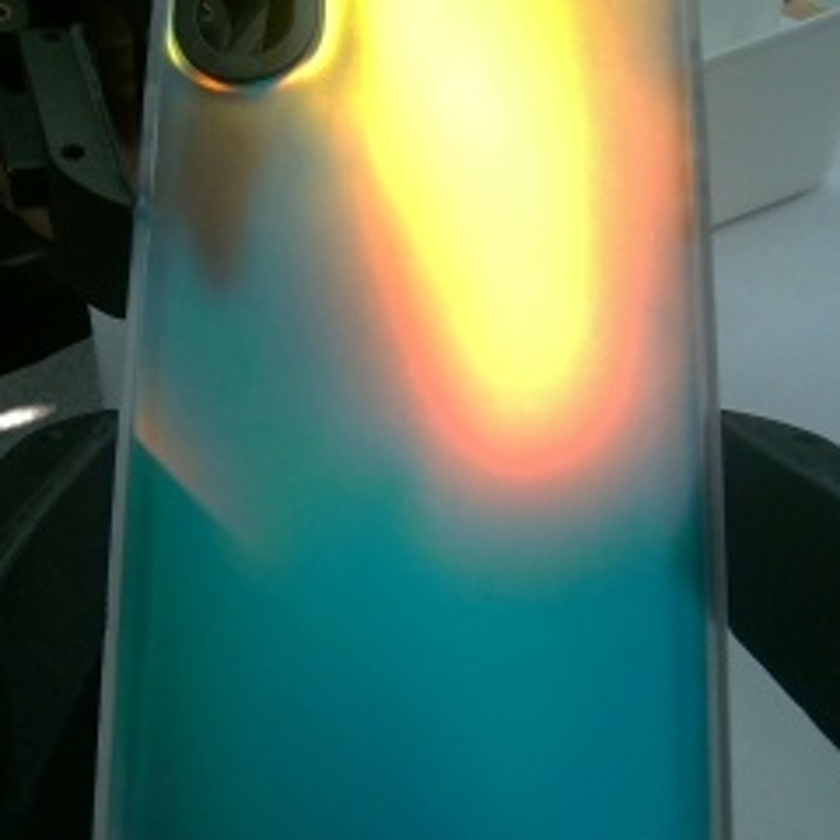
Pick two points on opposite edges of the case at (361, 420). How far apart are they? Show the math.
Physical size: about 6.3 cm
Edges: (124, 420), (719, 420)
Size in pixels = 719 - 124 = 595 px
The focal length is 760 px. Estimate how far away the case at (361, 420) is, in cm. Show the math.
Distance = focal length * physical size / size in pixels = 760 * 6.3 / 595 = 8.0 cm
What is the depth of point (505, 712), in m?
0.075
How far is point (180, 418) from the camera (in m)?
0.079
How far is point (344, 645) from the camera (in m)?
0.075
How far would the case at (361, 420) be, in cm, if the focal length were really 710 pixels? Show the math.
Distance = focal length * physical size / size in pixels = 710 * 6.3 / 595 = 7.5 cm
